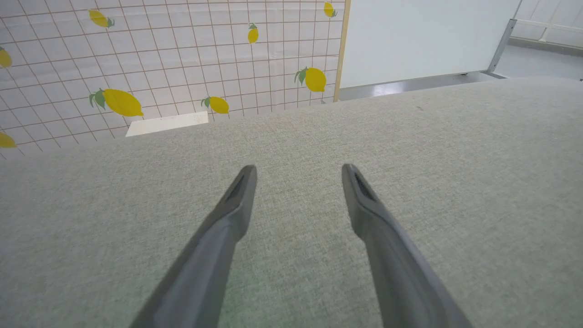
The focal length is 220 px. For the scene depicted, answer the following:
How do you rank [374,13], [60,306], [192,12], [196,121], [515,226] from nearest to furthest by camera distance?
[60,306] → [515,226] → [192,12] → [196,121] → [374,13]

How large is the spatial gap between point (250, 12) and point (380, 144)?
1.930ft

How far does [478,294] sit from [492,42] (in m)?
1.700

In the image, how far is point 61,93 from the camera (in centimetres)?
55.7

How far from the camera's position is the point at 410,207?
134 mm

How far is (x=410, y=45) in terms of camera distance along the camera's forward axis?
3.427 ft

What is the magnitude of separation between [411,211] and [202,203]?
12.8 centimetres

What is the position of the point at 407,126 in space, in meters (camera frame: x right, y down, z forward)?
(0.115, -0.028, 0.216)

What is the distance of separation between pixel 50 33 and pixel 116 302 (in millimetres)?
708

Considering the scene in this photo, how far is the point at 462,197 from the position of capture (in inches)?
5.54

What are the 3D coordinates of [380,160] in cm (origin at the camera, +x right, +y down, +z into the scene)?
(7.0, 0.3, 17.3)

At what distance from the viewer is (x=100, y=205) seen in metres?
0.139

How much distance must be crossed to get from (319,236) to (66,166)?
212mm

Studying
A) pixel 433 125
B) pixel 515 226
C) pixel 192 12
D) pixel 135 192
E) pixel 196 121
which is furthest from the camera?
pixel 196 121

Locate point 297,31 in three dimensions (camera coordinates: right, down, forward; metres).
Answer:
(0.022, -0.376, 0.667)

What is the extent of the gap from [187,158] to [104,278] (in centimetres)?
9.6

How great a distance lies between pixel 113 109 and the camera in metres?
0.626

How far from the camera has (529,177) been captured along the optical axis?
0.155 metres

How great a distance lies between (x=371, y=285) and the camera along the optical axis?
9.9 centimetres

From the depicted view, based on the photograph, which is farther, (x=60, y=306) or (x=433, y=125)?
(x=433, y=125)

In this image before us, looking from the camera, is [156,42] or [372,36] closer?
[156,42]

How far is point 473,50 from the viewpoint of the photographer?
3.935ft

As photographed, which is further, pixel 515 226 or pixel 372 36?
pixel 372 36
